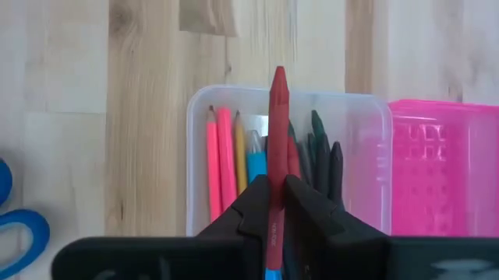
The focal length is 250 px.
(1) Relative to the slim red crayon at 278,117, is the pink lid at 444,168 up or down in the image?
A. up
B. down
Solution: B. down
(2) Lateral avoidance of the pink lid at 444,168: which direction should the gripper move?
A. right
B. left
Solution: B. left
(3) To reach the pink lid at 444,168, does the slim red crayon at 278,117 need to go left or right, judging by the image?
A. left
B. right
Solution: B. right
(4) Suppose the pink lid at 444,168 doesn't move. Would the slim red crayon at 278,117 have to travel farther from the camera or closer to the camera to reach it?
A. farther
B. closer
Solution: A. farther
